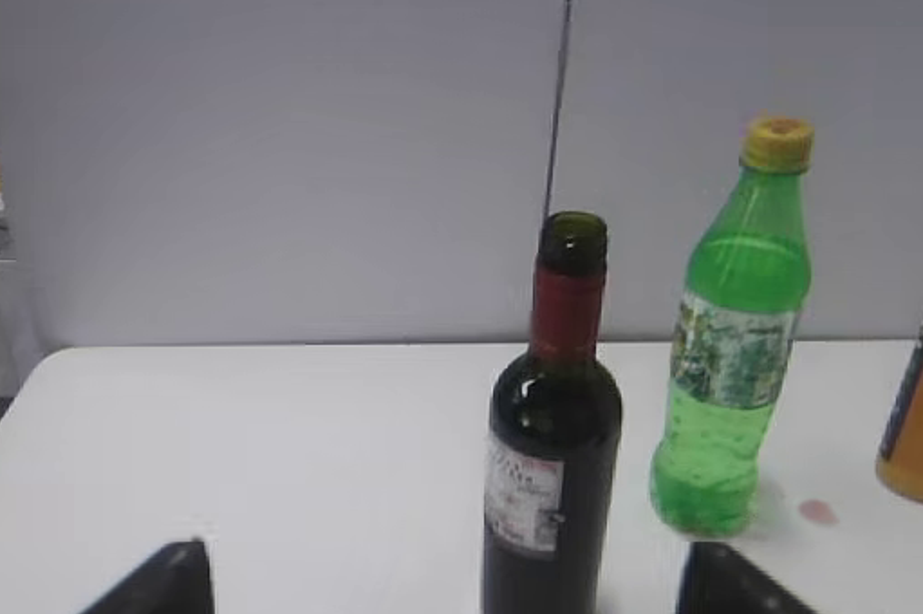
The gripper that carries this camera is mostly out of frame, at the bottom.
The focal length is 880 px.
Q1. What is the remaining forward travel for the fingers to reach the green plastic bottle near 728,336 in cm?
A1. 33.1

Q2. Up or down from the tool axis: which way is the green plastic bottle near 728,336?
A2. down

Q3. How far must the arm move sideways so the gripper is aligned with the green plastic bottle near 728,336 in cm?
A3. right 15.1

